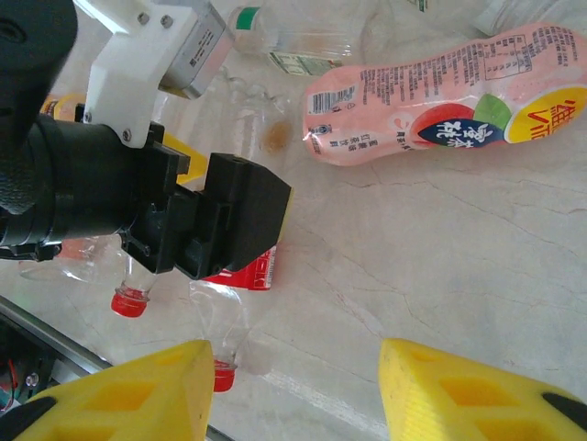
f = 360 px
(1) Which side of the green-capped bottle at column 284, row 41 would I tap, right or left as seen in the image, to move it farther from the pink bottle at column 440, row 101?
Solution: right
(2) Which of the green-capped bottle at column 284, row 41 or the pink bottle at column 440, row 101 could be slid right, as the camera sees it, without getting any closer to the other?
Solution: the pink bottle
